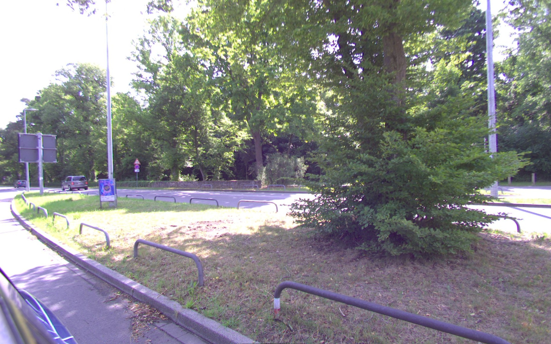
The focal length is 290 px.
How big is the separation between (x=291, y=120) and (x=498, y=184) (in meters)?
22.5

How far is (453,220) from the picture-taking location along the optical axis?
4.29 m

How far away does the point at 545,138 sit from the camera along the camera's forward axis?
2330 centimetres

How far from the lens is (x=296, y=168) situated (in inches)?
1036

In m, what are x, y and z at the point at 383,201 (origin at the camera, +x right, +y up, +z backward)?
(1.89, -0.50, -4.84)

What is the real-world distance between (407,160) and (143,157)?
40.8 meters

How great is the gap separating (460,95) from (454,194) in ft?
5.29

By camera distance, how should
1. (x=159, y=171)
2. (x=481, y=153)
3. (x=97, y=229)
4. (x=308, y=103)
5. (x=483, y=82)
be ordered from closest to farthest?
(x=481, y=153) < (x=483, y=82) < (x=308, y=103) < (x=97, y=229) < (x=159, y=171)

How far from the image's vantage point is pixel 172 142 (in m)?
36.9

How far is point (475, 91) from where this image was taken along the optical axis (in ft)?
13.2

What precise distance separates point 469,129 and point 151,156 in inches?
1532

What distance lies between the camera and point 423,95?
4.15 meters

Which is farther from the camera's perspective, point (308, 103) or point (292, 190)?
point (292, 190)

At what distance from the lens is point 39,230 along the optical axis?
25.8 feet

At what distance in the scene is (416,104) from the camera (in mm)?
4379

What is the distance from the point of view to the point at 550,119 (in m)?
26.6

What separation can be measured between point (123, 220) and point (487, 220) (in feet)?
28.9

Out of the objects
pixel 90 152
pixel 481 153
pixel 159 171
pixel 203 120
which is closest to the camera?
pixel 481 153

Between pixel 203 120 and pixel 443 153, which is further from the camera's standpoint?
pixel 203 120

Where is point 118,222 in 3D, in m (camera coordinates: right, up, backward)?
(-4.46, -1.46, -8.39)

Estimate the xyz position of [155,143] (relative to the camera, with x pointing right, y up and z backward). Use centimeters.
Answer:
(-1604, 376, -3968)

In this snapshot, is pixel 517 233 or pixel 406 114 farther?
pixel 517 233

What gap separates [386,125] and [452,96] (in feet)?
3.46
